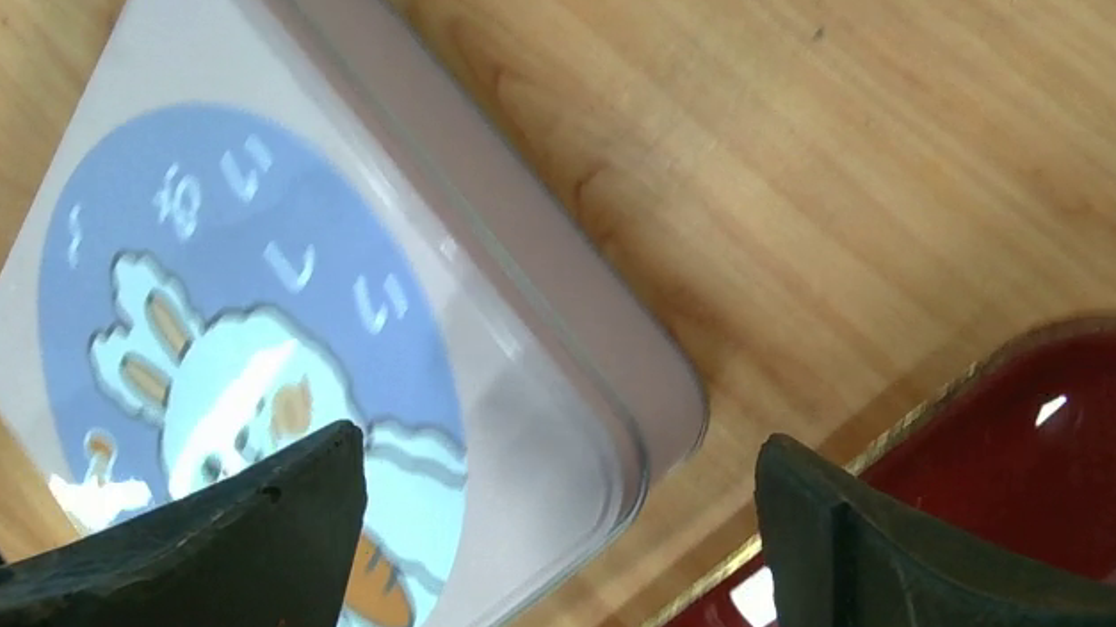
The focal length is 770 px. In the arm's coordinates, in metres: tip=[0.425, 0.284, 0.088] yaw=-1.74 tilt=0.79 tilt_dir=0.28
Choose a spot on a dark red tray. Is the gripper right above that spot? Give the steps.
Dark red tray: pixel (1107, 453)
Spot straight below the gripper: (585, 425)
Offset right in the picture ≈ 0.103 m
Offset up in the picture ≈ -0.010 m
Picture right, in the arm's axes = (cos(yaw), sin(yaw)) = (cos(-1.74), sin(-1.74)) = (-0.168, -0.986)
Picture up, in the arm's axes = (-sin(yaw), cos(yaw)) = (0.986, -0.168)
Move = offset right * picture right + offset up * picture up = 0.103 * (-0.168, -0.986) + (-0.010) * (0.986, -0.168) = (-0.027, -0.100) m
New position = tip + move = (0.425, 0.284) + (-0.027, -0.100) = (0.398, 0.184) m
Distance to move = sqrt((-0.027)^2 + (-0.100)^2) = 0.104 m
Lined up (within 0.02 m)? 0.104 >= 0.02, so no
